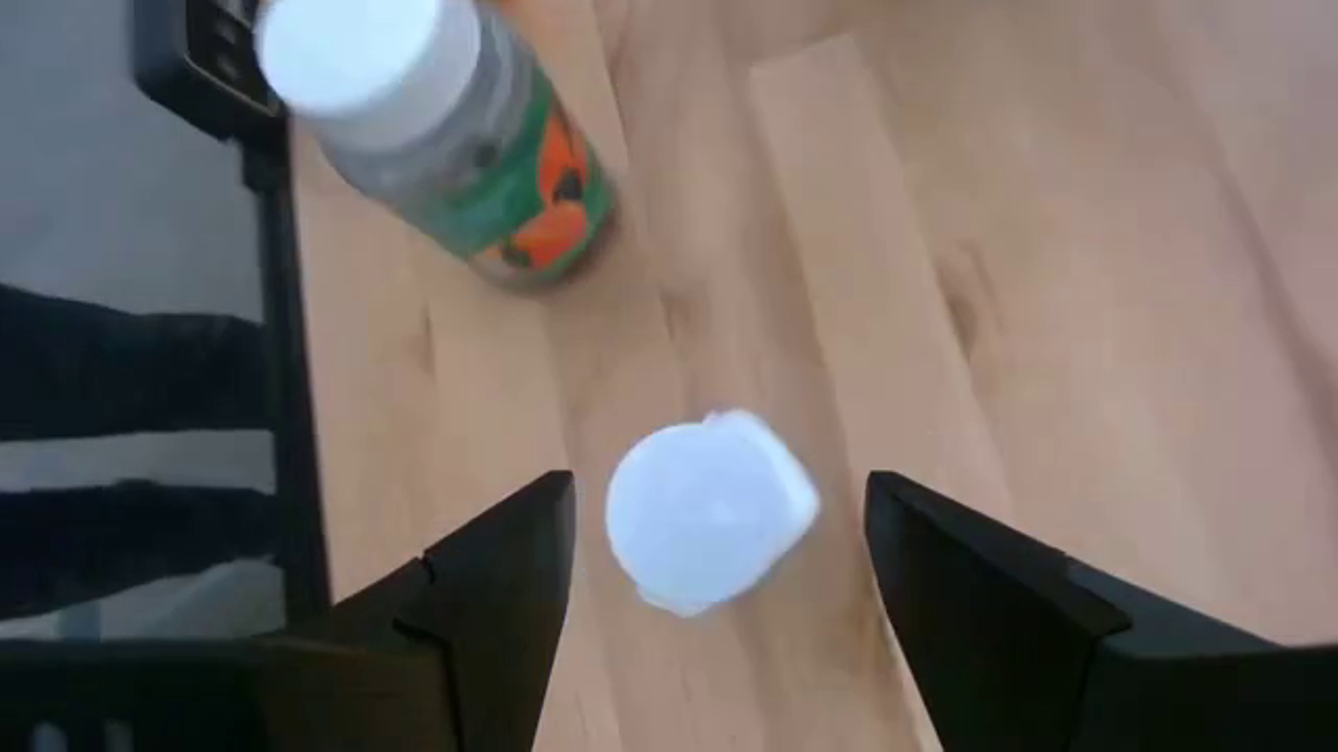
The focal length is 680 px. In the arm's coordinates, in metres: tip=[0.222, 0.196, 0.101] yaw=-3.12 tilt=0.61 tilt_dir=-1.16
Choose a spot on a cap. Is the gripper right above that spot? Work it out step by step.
Cap: at (709, 512)
Going straight down, the gripper lands at: (761, 499)
Offset right in the picture: about -0.011 m
Offset up in the picture: about -0.003 m
Picture right, in the arm's axes = (cos(yaw), sin(yaw)) = (cos(-3.12), sin(-3.12)) = (-1.000, -0.022)
Picture up, in the arm's axes = (-sin(yaw), cos(yaw)) = (0.022, -1.000)
Move = offset right * picture right + offset up * picture up = -0.011 * (-1.000, -0.022) + (-0.003) * (0.022, -1.000) = (0.011, 0.003) m
Goal = tip + move = (0.222, 0.196) + (0.011, 0.003) = (0.233, 0.199) m
Length of the move = sqrt(0.011^2 + 0.003^2) = 0.011 m
Lined up (within 0.02 m)? 0.011 < 0.02, so yes
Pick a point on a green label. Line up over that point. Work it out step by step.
Green label: at (502, 184)
Going straight down, the gripper lands at: (761, 499)
Offset right in the picture: about -0.071 m
Offset up in the picture: about 0.087 m
Picture right, in the arm's axes = (cos(yaw), sin(yaw)) = (cos(-3.12), sin(-3.12)) = (-1.000, -0.022)
Picture up, in the arm's axes = (-sin(yaw), cos(yaw)) = (0.022, -1.000)
Move = offset right * picture right + offset up * picture up = -0.071 * (-1.000, -0.022) + 0.087 * (0.022, -1.000) = (0.073, -0.085) m
Goal = tip + move = (0.222, 0.196) + (0.073, -0.085) = (0.295, 0.111) m
Length of the move = sqrt(0.073^2 + (-0.085)^2) = 0.112 m
Lined up already (within 0.02 m)? 0.112 >= 0.02, so no
